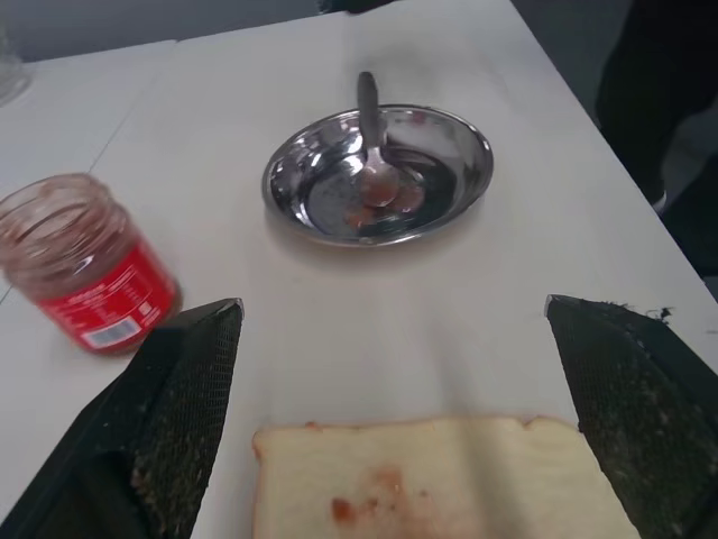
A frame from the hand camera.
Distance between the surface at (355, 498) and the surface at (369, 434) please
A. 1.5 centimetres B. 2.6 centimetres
B. 2.6 centimetres
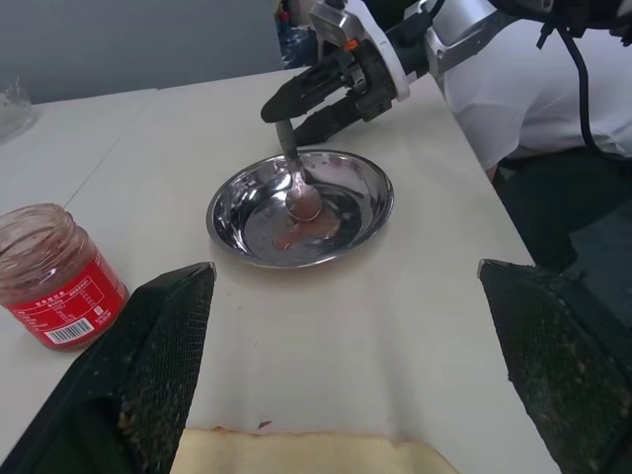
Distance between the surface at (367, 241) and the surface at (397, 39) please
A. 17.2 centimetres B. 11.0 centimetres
A. 17.2 centimetres
